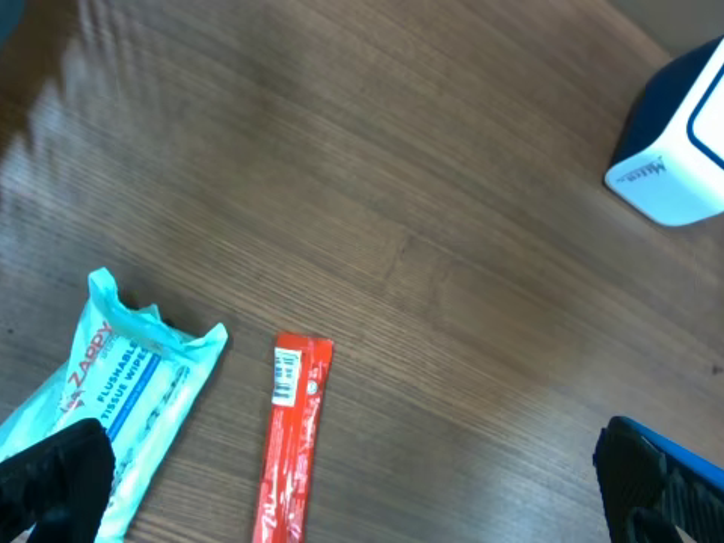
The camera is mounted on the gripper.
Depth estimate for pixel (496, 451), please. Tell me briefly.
344 mm.
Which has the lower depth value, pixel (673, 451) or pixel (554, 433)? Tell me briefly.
Pixel (673, 451), it seems.
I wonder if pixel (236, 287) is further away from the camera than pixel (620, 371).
No.
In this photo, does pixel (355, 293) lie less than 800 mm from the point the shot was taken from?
Yes.
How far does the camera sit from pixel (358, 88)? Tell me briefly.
It's roughly 336 mm from the lens.
